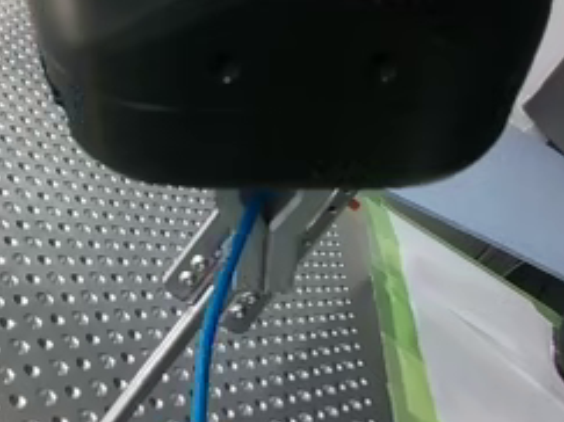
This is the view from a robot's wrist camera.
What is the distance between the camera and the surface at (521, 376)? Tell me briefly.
The surface at (521, 376) is at a depth of 72 cm.
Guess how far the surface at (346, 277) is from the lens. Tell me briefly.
The surface at (346, 277) lies at roughly 61 cm from the camera.
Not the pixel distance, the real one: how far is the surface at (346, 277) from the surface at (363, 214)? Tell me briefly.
The distance from the surface at (346, 277) to the surface at (363, 214) is 19 cm.
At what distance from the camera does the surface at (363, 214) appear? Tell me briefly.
Along the camera's viewing axis, the surface at (363, 214) is 79 cm out.
